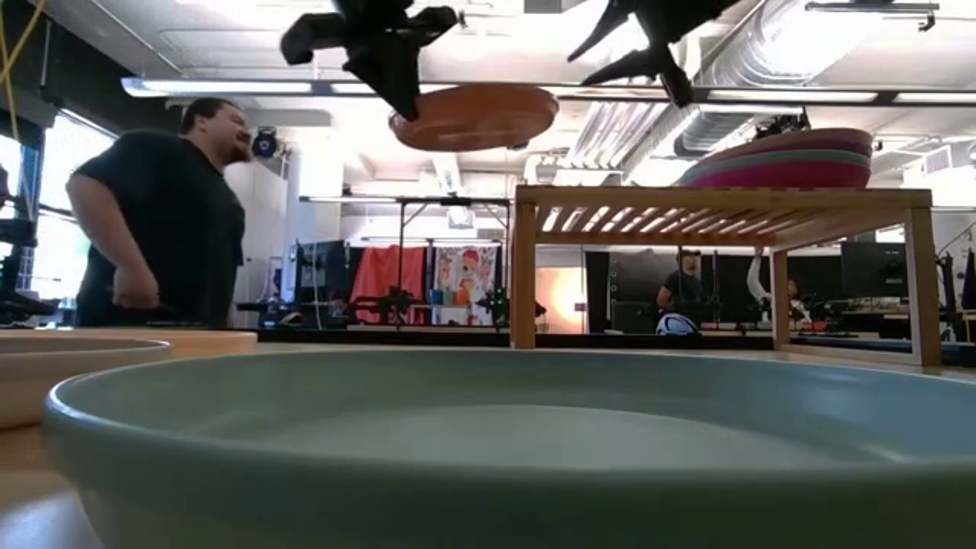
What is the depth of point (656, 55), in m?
0.52
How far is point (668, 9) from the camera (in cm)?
48.3
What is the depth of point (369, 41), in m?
0.43
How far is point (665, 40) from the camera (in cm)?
51.1
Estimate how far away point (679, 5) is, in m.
0.48
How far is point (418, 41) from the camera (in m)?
0.46
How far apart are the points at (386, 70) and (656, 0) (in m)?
0.27
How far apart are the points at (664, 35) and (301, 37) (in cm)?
36.7
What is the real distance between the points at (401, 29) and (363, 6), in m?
0.05
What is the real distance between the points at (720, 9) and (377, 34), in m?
0.33
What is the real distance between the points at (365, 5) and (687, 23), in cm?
30.9
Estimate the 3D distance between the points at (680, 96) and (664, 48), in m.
0.05
